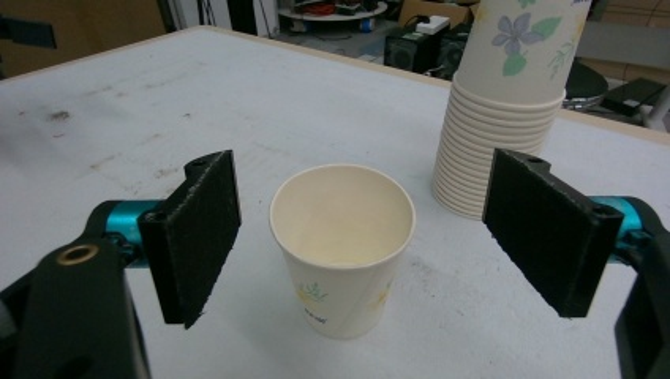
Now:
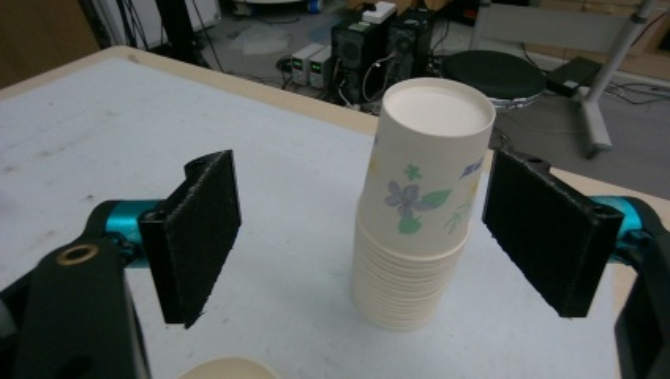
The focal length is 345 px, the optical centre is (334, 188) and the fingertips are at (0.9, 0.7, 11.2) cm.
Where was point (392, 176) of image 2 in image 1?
[504, 10]
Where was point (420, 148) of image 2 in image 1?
out of view
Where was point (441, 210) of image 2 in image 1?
[547, 44]
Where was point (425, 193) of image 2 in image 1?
[536, 21]
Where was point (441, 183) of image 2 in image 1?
[552, 10]
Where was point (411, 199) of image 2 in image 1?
[521, 31]
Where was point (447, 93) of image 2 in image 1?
out of view
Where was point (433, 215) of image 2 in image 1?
[539, 50]
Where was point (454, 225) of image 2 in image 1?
[556, 68]
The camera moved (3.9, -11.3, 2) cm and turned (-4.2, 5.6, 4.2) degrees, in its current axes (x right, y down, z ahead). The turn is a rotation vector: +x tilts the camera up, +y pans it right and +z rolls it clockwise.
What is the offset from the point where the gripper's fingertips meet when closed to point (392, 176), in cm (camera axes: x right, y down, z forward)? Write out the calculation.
Same point in image 1: (504, 10)
Lens distortion: small
Corrected for the turn = (504, 10) rotated by (4.2, -5.6, -4.2) degrees = (456, -26)
Parallax in y = -26 - 176 = -202 px
Pixels from centre = -26 - 188 = -214 px
Depth = (focal length × move down - pixels from centre × move ahead) / parallax = (345 × (-11.3) - (-214) × 2) / (-202) = (-3898.5 - (-428)) / (-202) = -3470.5 / (-202) = 17.2 cm
Right of the camera = (x - centre x) × depth / focal length = (392 - 334) × 17.2 / 345 = 2.9 cm
Down from the camera = (y - centre y) × depth / focal length = (176 - 188) × 17.2 / 345 = -0.6 cm
From the fingertips = (right, down, depth) - fingertips = (2.9, -0.6, 17.2) - (0.9, 0.7, 11.2) = (2.0, -1.3, 6.0) cm
Would the fingertips close on that exact spot? no
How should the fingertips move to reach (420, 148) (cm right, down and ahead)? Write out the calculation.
Same point in image 1: out of view, so can't triangulate
Estimated depth ≈ 15.2 cm
Right of the camera = (x - centre x) × depth / focal length = (420 - 334) × 15.2 / 345 = 3.8 cm
Down from the camera = (y - centre y) × depth / focal length = (148 - 188) × 15.2 / 345 = -1.8 cm
From the fingertips = (right, down, depth) - fingertips = (3.8, -1.8, 15.2) - (0.9, 0.7, 11.2) = (2.9, -2.5, 4.0) cm
Would the fingertips close on that exact spot? no
